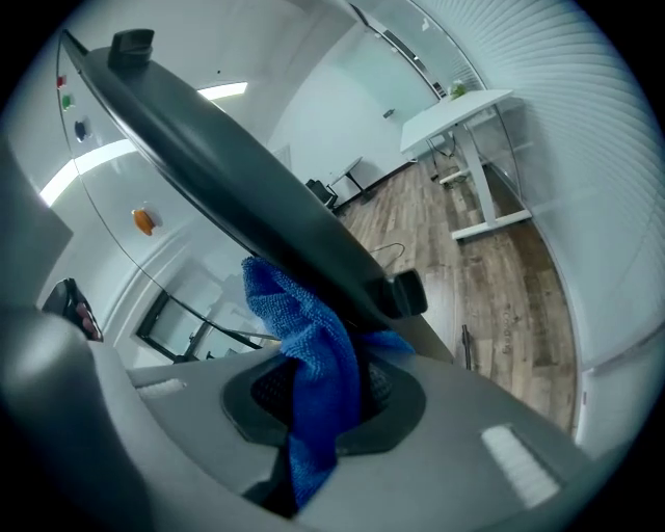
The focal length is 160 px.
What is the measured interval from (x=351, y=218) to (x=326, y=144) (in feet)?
4.54

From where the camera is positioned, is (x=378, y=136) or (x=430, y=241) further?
(x=378, y=136)

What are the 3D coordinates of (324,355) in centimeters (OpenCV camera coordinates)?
(-0.3, 4.7, 7.3)

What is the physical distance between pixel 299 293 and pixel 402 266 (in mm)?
1178

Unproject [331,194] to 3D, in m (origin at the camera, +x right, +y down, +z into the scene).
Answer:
(0.008, -1.263, 2.770)

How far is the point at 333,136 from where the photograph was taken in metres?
2.18

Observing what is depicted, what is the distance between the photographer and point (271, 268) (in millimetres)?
80

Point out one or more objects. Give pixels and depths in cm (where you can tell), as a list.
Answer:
- white desk (457,109)
- cloth (313,344): 7.4 cm

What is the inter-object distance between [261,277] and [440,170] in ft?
7.15

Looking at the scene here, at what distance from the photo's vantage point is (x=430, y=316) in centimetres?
74.6

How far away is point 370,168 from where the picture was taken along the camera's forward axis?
7.729 feet

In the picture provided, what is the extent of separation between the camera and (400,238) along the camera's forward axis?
1.32 metres

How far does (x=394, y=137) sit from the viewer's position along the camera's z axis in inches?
74.86

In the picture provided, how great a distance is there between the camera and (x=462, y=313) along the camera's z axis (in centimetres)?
62.8

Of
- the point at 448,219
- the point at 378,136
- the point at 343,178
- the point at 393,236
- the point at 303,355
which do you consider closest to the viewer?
the point at 303,355

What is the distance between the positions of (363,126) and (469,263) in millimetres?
2434

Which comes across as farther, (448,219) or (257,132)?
(257,132)

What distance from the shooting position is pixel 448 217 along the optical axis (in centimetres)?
104.8
